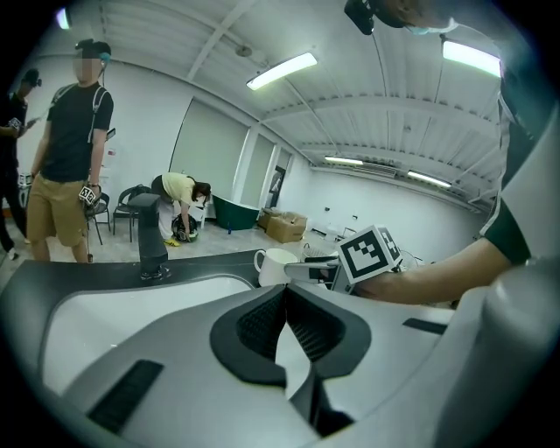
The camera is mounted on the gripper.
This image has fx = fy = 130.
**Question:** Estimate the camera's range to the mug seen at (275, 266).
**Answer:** 0.309 m

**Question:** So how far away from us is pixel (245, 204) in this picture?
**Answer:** 3.658 m

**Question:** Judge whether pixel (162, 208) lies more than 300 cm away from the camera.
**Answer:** No

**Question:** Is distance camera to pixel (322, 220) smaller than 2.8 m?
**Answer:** No

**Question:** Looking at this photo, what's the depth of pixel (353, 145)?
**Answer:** 3.046 m

